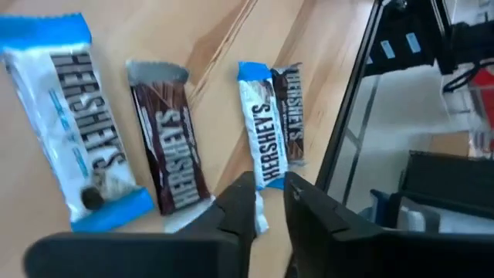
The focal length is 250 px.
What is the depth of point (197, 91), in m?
0.146
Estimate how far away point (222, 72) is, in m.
0.158
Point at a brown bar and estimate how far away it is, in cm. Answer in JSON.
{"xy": [293, 108], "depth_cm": 20.1}
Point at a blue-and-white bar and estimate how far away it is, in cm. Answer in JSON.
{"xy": [262, 132], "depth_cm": 17.7}
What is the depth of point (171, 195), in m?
0.136
